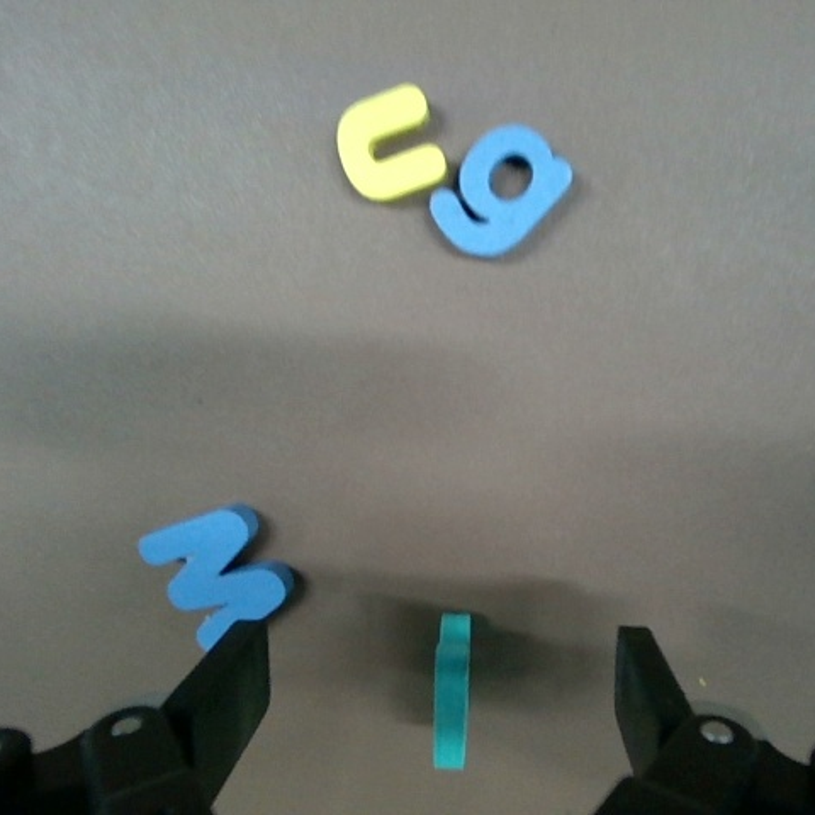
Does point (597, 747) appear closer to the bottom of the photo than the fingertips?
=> Yes
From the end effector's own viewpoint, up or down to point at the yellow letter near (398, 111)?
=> Up
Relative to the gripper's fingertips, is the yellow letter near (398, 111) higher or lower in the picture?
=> Higher
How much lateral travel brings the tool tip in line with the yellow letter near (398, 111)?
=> Left by 1.0 centimeters
